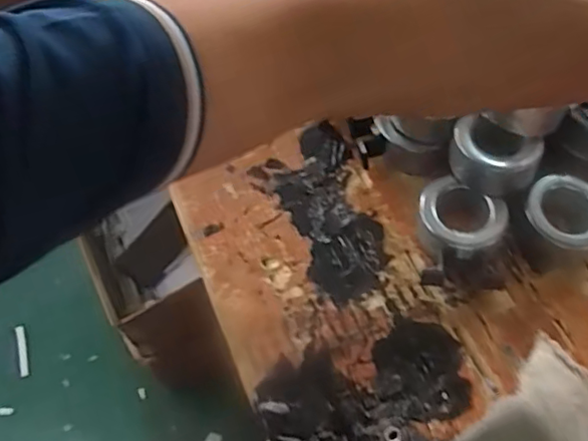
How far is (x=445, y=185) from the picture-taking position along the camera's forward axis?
17.73 inches

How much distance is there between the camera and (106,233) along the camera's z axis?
1.08 metres

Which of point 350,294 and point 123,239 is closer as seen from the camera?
point 350,294

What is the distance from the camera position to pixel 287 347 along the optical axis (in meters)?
0.43

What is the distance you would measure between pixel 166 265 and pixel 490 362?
743mm

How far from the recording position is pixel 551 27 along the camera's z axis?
248 mm

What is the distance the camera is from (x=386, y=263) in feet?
1.50

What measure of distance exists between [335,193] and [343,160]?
35 mm

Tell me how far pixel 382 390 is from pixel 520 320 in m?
0.12

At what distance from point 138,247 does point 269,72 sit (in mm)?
884

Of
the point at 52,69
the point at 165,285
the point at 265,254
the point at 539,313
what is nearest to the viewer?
the point at 52,69

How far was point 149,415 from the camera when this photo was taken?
1.26 meters

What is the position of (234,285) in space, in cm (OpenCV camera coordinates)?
(-4.3, 4.9, 46.3)

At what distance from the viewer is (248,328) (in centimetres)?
44.5

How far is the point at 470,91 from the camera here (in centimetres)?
26.7

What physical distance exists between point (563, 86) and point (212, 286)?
0.30 m

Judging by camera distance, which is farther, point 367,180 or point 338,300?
point 367,180

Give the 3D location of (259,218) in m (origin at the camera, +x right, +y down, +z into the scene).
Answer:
(-0.026, -0.003, 0.490)

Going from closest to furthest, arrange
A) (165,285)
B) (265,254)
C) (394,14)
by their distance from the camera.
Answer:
1. (394,14)
2. (265,254)
3. (165,285)

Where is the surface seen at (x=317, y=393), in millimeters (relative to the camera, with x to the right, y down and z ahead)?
(19, 119, 415)

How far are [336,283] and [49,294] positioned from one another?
1.04m

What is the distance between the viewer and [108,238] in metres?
1.09

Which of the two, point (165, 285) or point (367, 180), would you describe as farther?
point (165, 285)
